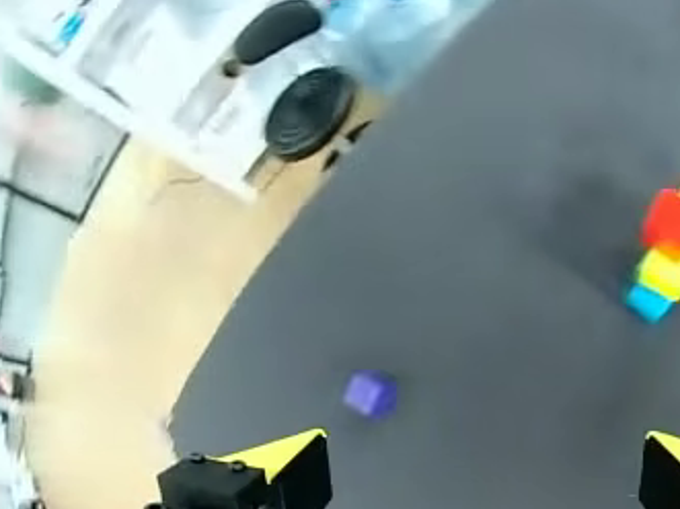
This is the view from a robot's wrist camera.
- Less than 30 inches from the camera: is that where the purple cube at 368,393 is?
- yes
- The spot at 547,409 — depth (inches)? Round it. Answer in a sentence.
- Measured from the camera, the spot at 547,409 is 12 inches away.
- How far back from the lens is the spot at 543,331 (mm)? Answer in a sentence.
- The z-distance from the camera to the spot at 543,331 is 317 millimetres.
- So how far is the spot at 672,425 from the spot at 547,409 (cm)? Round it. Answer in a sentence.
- In the real scene, the spot at 672,425 and the spot at 547,409 are separated by 10 centimetres, point to point.
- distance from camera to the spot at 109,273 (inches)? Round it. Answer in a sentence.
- Along the camera's viewing axis, the spot at 109,273 is 91 inches out.
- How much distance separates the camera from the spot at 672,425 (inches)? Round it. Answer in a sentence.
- Along the camera's viewing axis, the spot at 672,425 is 9 inches out.
